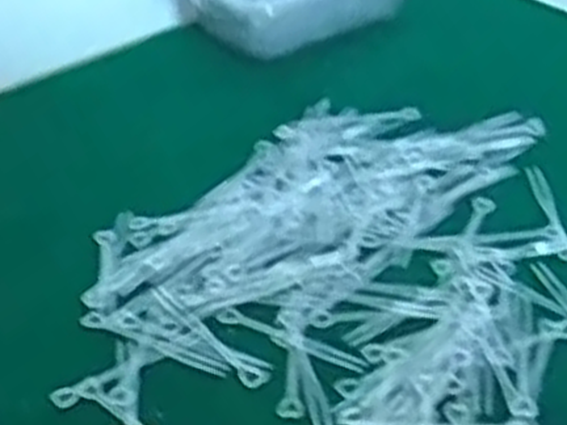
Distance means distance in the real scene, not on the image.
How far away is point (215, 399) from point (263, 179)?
17.8 centimetres

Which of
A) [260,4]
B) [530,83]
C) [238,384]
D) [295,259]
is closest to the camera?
[238,384]

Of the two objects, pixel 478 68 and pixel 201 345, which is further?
pixel 478 68

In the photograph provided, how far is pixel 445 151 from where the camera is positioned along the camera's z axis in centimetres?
65.0

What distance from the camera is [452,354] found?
51.0cm

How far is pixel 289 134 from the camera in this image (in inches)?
26.53

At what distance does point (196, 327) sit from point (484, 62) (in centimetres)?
40.3

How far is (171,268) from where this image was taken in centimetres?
56.8

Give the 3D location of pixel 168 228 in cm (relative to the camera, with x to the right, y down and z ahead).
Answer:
(-6.6, 0.9, 60.1)

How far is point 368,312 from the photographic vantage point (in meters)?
0.544

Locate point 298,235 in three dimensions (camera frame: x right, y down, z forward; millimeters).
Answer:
(8, 13, 585)

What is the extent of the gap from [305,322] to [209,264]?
0.219ft

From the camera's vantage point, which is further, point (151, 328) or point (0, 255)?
point (0, 255)

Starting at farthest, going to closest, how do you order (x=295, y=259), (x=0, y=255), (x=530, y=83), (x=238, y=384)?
(x=0, y=255)
(x=530, y=83)
(x=295, y=259)
(x=238, y=384)

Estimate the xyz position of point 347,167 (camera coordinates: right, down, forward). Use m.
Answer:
(0.038, -0.027, 0.640)

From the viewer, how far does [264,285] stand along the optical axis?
558mm

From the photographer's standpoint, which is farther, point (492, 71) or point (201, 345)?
point (492, 71)

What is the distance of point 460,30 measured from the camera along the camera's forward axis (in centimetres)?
85.3

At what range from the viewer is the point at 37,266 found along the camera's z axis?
968mm

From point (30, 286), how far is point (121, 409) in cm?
50.7

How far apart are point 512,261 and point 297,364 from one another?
140 mm

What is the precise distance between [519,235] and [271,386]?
0.177m

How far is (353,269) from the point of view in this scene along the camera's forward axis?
56.6cm
